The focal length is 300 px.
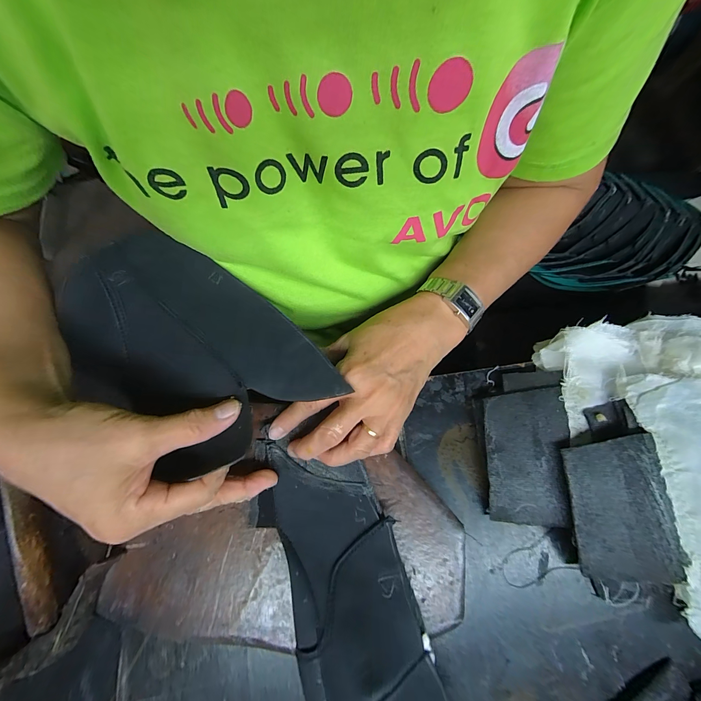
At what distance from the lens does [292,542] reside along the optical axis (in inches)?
8.73

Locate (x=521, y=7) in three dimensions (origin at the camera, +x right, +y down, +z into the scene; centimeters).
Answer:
(7.8, -15.5, 13.5)

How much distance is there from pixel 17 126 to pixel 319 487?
295mm

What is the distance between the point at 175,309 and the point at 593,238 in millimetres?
568

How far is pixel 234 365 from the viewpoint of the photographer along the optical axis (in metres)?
0.218

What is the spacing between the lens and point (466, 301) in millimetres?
239

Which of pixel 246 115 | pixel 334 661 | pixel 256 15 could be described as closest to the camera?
pixel 256 15

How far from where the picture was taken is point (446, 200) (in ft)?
0.655

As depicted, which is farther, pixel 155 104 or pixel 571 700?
pixel 571 700

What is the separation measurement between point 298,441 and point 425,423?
4.71 inches

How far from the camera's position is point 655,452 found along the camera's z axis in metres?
0.219

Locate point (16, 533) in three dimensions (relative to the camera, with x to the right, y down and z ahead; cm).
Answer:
(-25.3, 13.9, 22.5)

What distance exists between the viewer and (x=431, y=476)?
0.863 ft

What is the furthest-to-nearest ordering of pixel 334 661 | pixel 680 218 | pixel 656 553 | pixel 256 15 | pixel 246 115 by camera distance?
pixel 680 218 → pixel 656 553 → pixel 334 661 → pixel 246 115 → pixel 256 15

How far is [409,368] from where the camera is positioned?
8.94 inches

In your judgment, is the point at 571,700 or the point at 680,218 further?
the point at 680,218

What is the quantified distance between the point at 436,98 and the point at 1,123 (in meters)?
0.236

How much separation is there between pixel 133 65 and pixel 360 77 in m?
0.102

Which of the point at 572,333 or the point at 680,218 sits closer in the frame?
the point at 572,333

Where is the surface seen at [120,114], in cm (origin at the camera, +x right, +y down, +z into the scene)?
(-10.9, -11.2, 14.1)

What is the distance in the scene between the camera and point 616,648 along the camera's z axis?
0.756 ft

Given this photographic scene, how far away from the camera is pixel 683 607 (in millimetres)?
223

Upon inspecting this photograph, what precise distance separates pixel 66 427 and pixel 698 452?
0.414 meters
